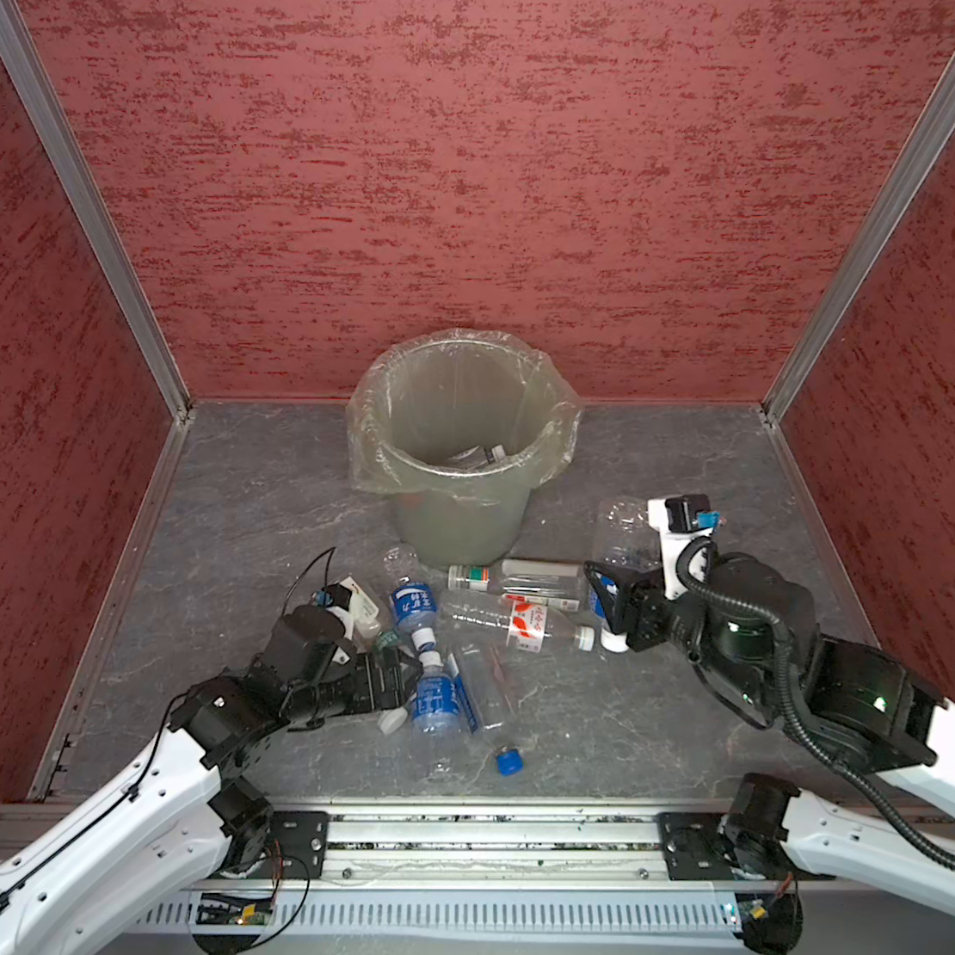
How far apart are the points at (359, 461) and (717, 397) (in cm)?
79.3
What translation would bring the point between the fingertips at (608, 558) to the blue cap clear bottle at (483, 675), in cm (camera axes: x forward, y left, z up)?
20.2, 12.3, -19.4
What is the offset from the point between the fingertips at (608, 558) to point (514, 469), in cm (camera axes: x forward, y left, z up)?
11.6, 8.9, 9.4
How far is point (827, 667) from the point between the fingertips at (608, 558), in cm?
22.7
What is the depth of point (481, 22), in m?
0.756
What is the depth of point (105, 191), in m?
0.944
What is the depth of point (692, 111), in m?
0.836
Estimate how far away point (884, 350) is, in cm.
97.2
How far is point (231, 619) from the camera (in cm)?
95.3
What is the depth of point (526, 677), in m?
0.900
